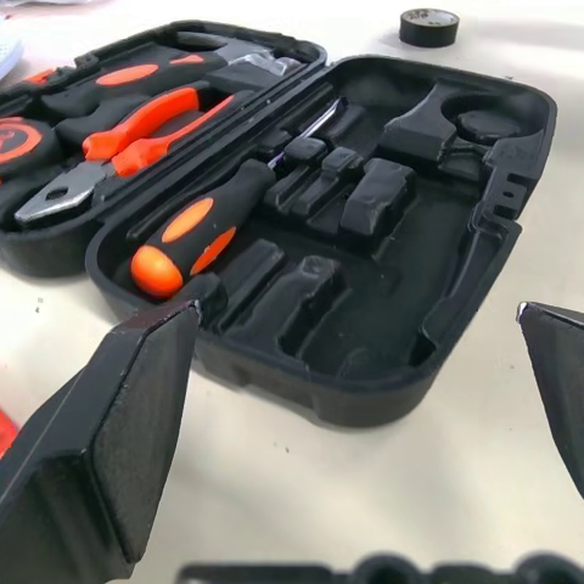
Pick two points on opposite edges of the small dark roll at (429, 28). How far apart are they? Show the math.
True size ~ 4.7 cm
Edge pixels: (401, 26), (456, 30)
Size in the image = sqrt((456 - 401)**2 + (30 - 26)**2) = 55 px
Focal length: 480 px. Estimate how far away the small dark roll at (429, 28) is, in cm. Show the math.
Depth = focal length * true size / size in the image = 480 * 4.7 / 55 = 41.0 cm
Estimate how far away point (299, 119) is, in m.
0.271
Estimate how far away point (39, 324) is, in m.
0.198
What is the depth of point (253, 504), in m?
0.147
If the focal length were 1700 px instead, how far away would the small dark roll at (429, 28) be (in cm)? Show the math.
Depth = focal length * true size / size in the image = 1700 * 4.7 / 55 = 145.3 cm
